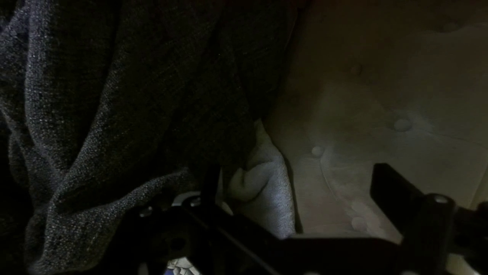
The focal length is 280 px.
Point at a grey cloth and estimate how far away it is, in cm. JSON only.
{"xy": [139, 78], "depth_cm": 33.4}
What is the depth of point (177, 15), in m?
0.371
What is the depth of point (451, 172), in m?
0.365
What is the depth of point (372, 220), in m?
0.398
